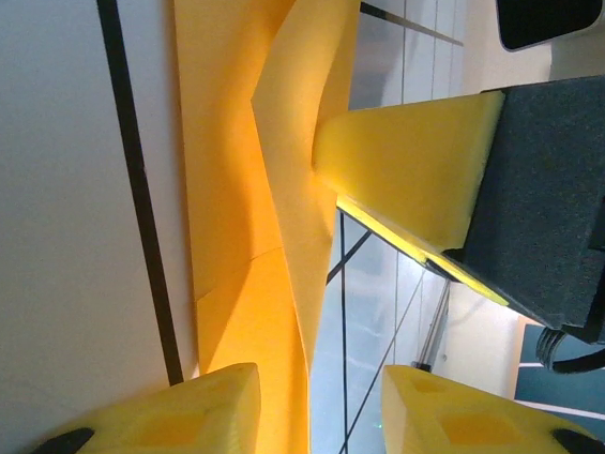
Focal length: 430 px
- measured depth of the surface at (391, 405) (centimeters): 8
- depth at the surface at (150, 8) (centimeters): 7
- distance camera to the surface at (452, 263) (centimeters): 9
